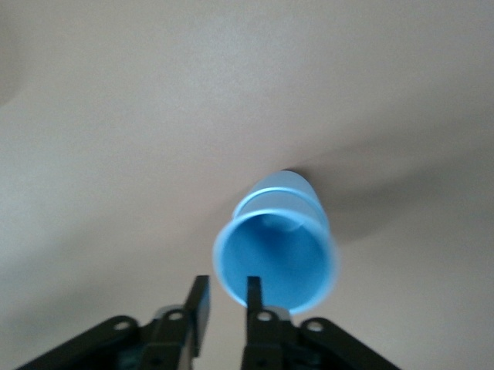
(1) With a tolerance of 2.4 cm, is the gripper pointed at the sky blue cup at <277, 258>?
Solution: no
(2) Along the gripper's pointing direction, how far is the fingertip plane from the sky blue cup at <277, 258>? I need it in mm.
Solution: Close to 104 mm.
